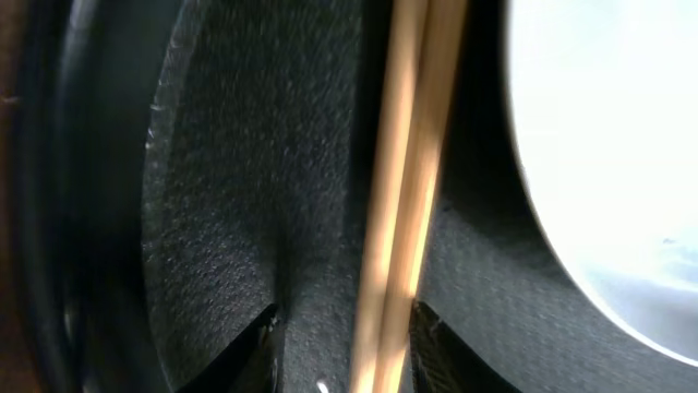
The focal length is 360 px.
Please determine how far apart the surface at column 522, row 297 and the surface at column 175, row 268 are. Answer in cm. 9.9 cm.
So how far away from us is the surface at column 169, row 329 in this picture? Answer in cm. 9.6 cm.
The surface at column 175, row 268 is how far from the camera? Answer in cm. 9.2 cm.
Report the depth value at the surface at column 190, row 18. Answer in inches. 2.9 in.
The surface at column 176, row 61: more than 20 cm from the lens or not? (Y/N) N.
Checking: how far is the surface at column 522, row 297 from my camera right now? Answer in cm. 10.5 cm.
